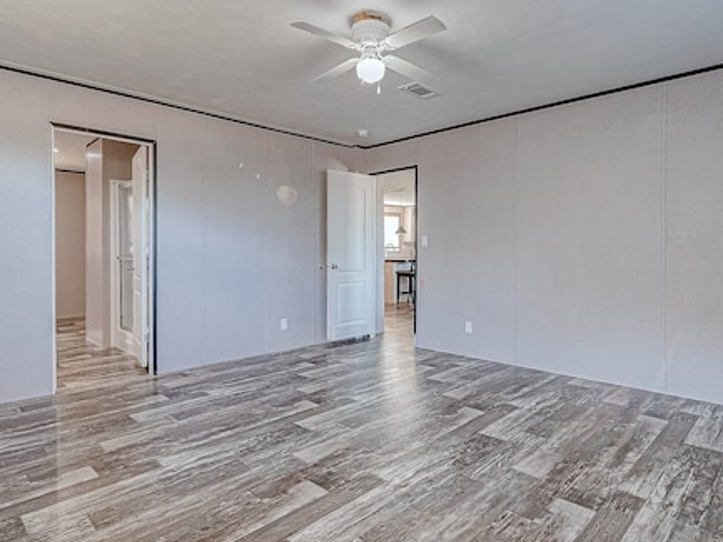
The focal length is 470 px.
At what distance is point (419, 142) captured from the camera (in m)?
5.80

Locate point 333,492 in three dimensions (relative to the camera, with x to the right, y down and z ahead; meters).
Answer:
(-0.14, 1.13, 2.43)

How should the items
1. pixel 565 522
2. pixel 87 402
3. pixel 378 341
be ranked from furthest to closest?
pixel 378 341
pixel 87 402
pixel 565 522

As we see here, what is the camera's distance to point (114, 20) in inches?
114

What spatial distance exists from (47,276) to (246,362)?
2012mm

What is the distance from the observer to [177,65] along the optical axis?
3609mm

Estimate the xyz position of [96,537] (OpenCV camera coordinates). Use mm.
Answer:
(-1131, 1138, 2076)

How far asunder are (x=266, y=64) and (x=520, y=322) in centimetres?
348

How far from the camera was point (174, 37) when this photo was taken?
312 cm

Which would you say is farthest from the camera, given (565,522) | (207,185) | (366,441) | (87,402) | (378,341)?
(378,341)

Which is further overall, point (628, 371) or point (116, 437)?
point (628, 371)

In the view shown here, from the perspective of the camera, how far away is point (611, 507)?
7.44 feet

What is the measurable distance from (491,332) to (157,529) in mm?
3826

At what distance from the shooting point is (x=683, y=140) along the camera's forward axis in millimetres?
3729

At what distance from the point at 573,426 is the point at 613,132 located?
2623mm

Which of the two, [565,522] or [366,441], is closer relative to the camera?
[565,522]

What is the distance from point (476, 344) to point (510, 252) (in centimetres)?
112

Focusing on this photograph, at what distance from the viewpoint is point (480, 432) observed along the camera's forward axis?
3174mm

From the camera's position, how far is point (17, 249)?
12.5 ft

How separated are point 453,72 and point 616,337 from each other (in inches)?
109

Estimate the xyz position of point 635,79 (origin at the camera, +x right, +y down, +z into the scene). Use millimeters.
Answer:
(2316, -1625, 3794)

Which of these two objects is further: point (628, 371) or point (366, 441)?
point (628, 371)

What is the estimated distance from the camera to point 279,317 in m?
5.62
